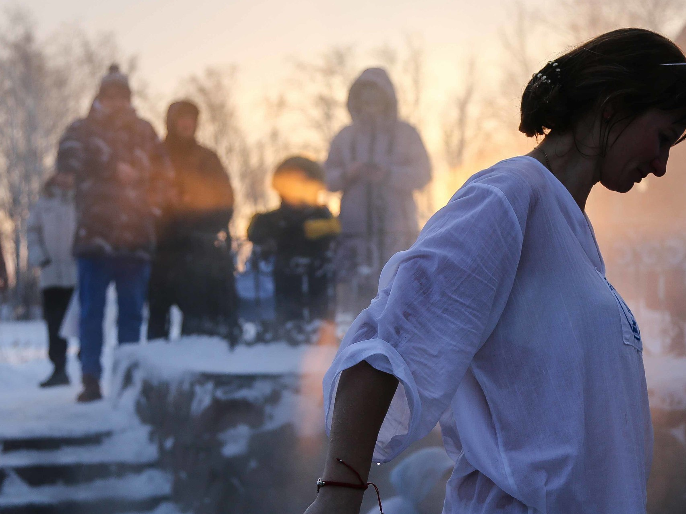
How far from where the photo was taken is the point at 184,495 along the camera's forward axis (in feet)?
20.3

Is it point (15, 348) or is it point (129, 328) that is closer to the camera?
point (129, 328)

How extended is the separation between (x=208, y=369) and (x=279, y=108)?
19.9m

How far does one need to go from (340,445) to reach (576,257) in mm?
414

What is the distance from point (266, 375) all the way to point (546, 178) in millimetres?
4992

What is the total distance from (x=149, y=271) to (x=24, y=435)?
1551 millimetres

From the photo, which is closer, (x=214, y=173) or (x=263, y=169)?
(x=214, y=173)

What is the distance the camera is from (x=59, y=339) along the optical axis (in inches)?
327

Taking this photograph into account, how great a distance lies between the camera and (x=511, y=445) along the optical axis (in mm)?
1159

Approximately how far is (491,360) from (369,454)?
22cm

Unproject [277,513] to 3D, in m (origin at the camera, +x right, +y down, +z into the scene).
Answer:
(-0.41, 1.62, 5.78)

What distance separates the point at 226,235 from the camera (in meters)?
7.12

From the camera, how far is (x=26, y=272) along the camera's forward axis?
2329 cm

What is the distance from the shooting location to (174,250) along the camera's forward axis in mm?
7283

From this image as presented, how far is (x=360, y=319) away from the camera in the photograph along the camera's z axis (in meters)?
1.16

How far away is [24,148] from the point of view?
25.1 metres

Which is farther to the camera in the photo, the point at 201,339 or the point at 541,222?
the point at 201,339

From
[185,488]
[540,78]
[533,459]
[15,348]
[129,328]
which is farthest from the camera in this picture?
[15,348]

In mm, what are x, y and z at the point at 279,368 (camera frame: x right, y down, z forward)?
(-419, 743, 6175)

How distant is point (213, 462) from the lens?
6068 millimetres

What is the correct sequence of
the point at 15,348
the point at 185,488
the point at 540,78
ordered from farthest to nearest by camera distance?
the point at 15,348
the point at 185,488
the point at 540,78

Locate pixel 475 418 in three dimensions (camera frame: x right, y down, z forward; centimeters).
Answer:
(17, 21, 120)

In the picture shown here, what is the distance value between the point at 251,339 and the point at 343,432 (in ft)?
19.3
